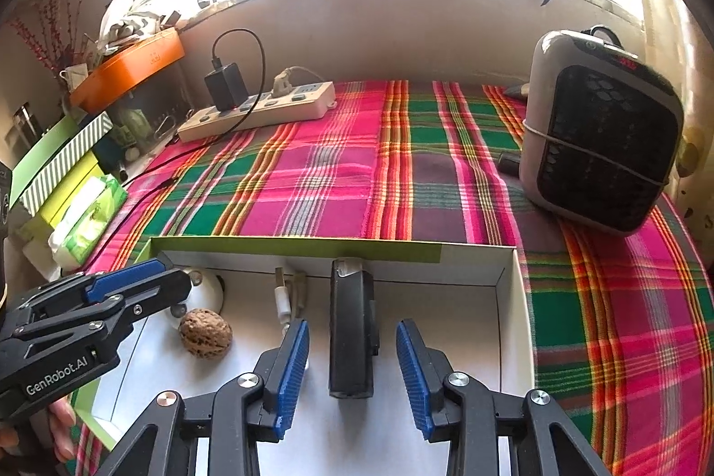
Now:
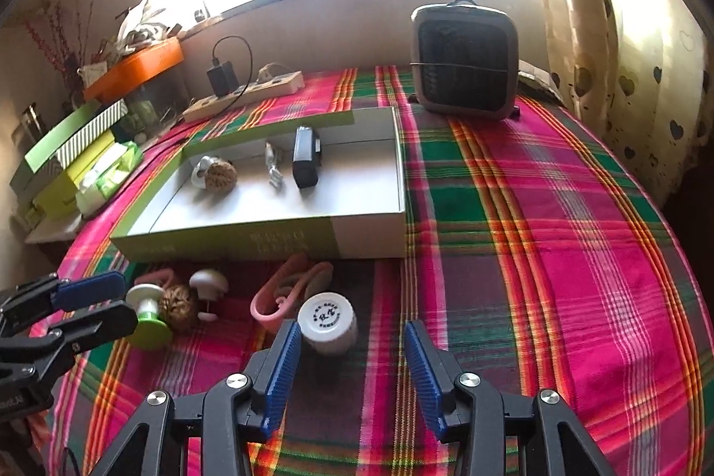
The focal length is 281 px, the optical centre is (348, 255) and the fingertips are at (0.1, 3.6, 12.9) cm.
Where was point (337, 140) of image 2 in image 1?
[405, 278]
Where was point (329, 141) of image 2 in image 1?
[390, 276]
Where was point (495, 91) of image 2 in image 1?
[635, 205]
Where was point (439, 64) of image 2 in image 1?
[573, 146]
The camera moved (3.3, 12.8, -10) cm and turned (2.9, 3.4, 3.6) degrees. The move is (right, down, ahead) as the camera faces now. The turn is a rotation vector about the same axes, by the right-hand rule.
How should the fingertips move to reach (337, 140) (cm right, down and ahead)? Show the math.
In image 1: (405, 278)
Lens distortion: small
With the camera's turn undone = (405, 278) rotated by (-2.9, -3.4, -3.6) degrees = (390, 289)
Parallax in y = 289 - 140 = 149 px
Pixels from centre = 289 - 255 = 34 px
Depth = (focal length * move down - pixels from centre * move ahead) / parallax = (281 * 12.8 - 34 * (-10)) / 149 = (3596.8 - (-340)) / 149 = 3936.8 / 149 = 26.4 cm
Right of the camera ~ -1.2 cm
Down from the camera ~ -11.4 cm
From the fingertips = (right, down, depth) - fingertips = (-1.2, -11.4, 26.4) - (0.1, 3.6, 12.9) = (-1.3, -15.0, 13.5) cm
If I closed now, would that point be between the fingertips? no
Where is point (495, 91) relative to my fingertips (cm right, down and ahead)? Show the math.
In image 1: (635, 205)
Lens distortion: too large to triangulate
Depth by eye ~ 22.2 cm
Right of the camera ~ 15.0 cm
Down from the camera ~ -16.8 cm
From the fingertips = (right, down, depth) - fingertips = (15.0, -16.8, 22.2) - (0.1, 3.6, 12.9) = (14.9, -20.4, 9.3) cm
If I closed now, would that point be between the fingertips? no
